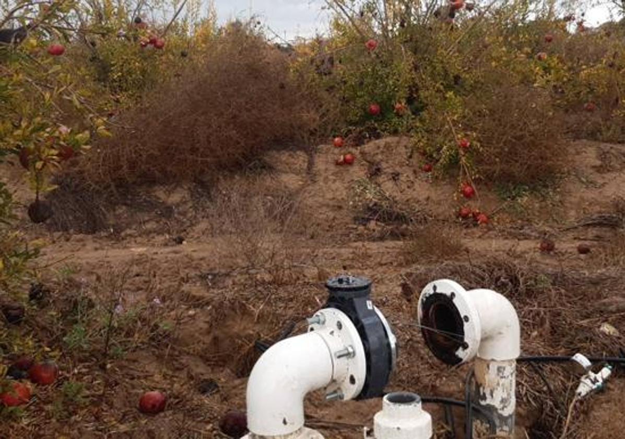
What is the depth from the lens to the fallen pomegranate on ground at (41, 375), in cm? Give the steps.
Edges: (28, 373), (58, 373)
Real size parallel to the image plane: about 11.8 cm
Size in the image = 58 - 28 = 30 px
Focal length: about 750 px
Depth = focal length * real size / size in the image = 750 * 11.8 / 30 = 295.0 cm
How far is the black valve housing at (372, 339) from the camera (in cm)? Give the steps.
Edges: (342, 274), (381, 395)
Real size parallel to the image plane: about 39.5 cm
Size in the image = sqrt((381 - 342)^2 + (395 - 274)^2) = 127 px
Depth = focal length * real size / size in the image = 750 * 39.5 / 127 = 233.3 cm
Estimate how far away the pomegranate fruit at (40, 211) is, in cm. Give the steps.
Edges: (27, 211), (52, 211)
Real size parallel to the image plane: about 11.0 cm
Size in the image = 52 - 27 = 25 px
Depth = focal length * real size / size in the image = 750 * 11.0 / 25 = 330.0 cm
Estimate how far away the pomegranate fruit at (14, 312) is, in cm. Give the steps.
Edges: (0, 310), (24, 310)
Real size parallel to the image plane: about 11.8 cm
Size in the image = 24 - 0 = 24 px
Depth = focal length * real size / size in the image = 750 * 11.8 / 24 = 368.8 cm
